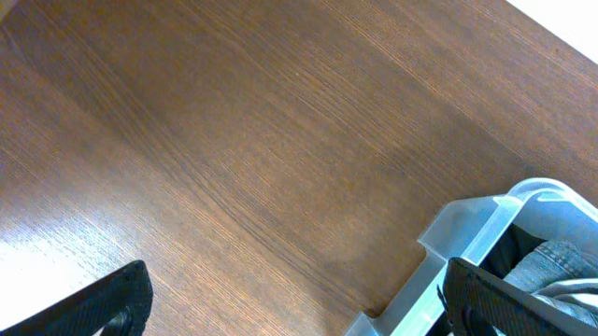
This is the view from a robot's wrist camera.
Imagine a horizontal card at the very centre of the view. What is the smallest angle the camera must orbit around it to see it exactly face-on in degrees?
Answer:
Around 4°.
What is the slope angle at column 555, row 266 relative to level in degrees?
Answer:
Around 43°.
